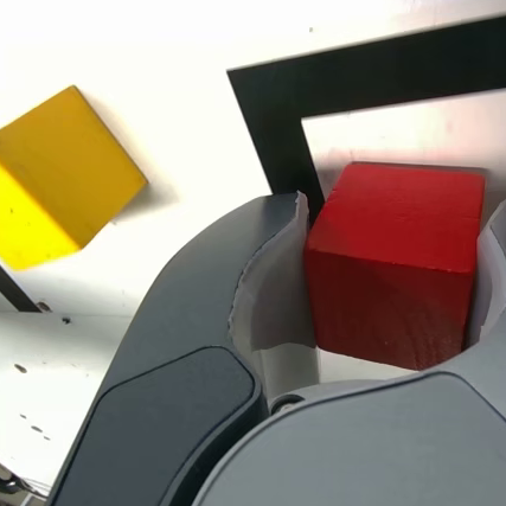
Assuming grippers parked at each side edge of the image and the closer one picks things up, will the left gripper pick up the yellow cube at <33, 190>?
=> Yes
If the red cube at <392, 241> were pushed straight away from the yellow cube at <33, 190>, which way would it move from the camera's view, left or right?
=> Right
